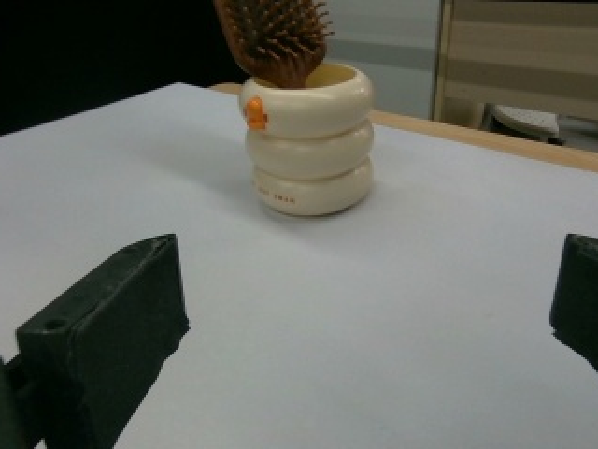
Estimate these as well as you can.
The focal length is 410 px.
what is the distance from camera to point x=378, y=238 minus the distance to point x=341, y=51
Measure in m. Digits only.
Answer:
-1.323
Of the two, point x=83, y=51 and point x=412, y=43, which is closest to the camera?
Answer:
point x=83, y=51
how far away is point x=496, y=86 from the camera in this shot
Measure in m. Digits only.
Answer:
1.328
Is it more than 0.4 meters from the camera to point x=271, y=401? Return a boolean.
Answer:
false
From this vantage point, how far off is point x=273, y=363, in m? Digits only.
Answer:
0.213
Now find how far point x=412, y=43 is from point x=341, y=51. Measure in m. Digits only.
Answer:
0.314
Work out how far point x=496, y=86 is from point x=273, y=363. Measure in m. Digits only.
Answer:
1.414
